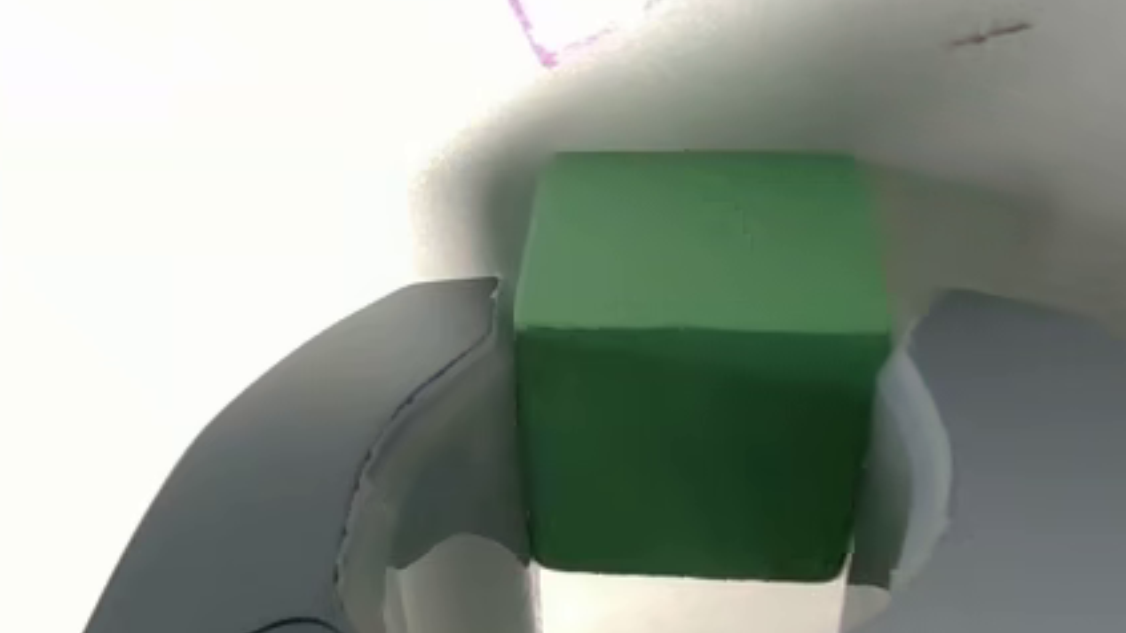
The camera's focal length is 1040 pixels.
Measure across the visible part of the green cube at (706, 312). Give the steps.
True size ~ 5.4 cm
Edges: (706, 152), (706, 578)
Size in the image = 578 - 152 = 426 px
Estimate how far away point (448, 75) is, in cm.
13.4
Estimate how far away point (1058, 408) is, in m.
0.082
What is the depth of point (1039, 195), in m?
0.134
